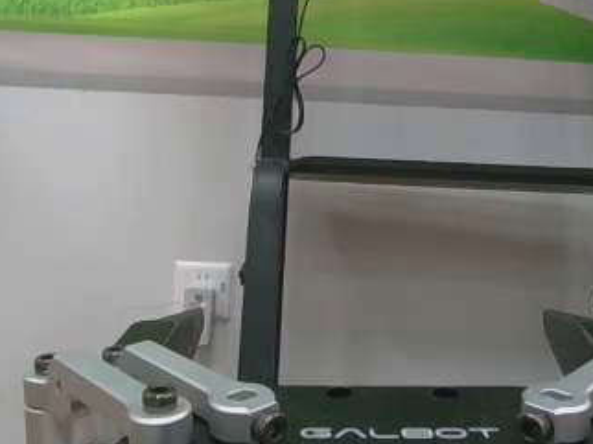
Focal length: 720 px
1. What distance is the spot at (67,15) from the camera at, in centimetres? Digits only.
110.9
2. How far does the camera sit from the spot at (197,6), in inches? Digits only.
43.7
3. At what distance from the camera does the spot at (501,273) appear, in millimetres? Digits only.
1132
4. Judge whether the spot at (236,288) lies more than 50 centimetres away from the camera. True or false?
True.
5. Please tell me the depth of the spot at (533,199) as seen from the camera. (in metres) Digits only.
1.128
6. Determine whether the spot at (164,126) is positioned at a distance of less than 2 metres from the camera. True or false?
True.
